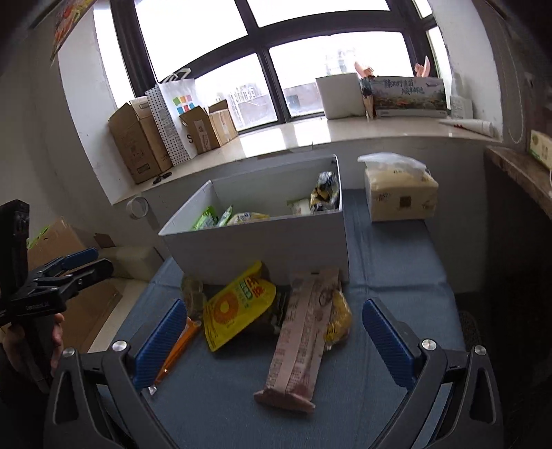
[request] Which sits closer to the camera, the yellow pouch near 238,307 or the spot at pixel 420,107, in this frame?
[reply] the yellow pouch near 238,307
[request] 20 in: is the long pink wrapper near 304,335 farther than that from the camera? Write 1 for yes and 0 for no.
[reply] 0
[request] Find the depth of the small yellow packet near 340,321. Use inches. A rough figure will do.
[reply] 9 in
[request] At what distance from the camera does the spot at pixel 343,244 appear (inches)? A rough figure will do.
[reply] 10 in
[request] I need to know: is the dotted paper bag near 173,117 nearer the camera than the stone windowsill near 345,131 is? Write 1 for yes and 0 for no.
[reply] 0
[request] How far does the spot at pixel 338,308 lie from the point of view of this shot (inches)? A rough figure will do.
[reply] 9 in
